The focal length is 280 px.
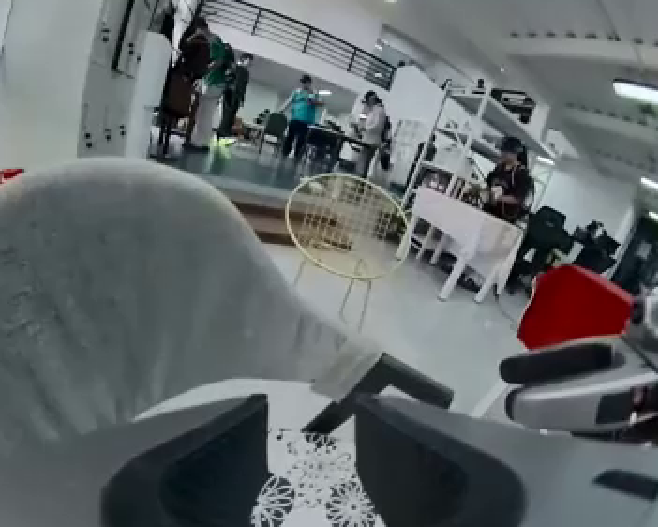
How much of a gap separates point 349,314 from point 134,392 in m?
1.399

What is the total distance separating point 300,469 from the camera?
33.2 cm

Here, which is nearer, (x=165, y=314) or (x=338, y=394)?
(x=165, y=314)

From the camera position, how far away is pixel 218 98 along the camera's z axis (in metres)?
3.107

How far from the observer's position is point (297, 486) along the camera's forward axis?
0.305 metres

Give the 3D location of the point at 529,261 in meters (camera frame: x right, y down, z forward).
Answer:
(2.331, -0.019, 2.918)

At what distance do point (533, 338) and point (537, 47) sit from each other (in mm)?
3341

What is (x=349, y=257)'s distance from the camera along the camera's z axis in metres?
2.345

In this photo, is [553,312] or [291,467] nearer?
[291,467]

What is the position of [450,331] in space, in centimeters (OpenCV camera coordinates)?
(81.7, 45.3, 179.5)

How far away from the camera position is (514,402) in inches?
5.70

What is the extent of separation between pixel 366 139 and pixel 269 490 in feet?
13.836

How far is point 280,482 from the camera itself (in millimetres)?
304

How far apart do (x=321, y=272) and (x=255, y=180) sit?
1.358 metres

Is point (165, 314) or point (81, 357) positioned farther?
point (165, 314)

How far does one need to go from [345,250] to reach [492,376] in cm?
150.0

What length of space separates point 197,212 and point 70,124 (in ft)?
3.856

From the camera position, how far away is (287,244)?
7.207ft

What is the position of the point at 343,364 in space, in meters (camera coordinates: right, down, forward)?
(0.020, 0.135, 0.365)

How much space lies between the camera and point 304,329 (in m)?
0.355

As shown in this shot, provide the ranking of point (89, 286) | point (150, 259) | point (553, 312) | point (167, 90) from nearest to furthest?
point (89, 286)
point (150, 259)
point (553, 312)
point (167, 90)

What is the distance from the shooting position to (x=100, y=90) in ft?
3.058

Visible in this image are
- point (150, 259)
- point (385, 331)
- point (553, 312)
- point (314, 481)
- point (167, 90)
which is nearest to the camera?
point (150, 259)
